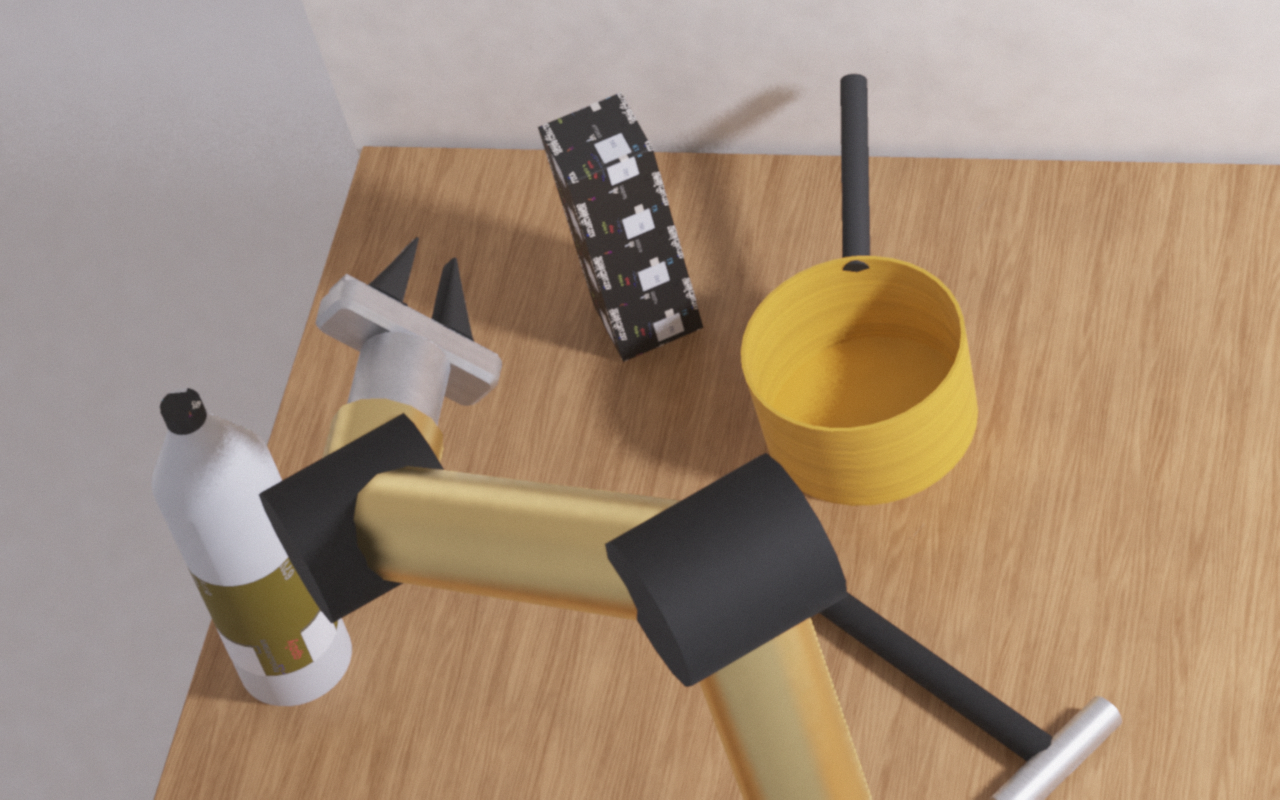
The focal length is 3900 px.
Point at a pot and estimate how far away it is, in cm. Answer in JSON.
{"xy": [861, 358], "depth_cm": 303.2}
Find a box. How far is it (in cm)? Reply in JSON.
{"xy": [621, 225], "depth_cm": 297.2}
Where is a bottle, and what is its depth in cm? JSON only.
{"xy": [242, 555], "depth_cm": 279.0}
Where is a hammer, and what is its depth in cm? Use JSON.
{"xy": [983, 705], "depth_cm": 278.2}
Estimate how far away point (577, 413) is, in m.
3.06
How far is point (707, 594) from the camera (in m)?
2.24
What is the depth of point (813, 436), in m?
2.89
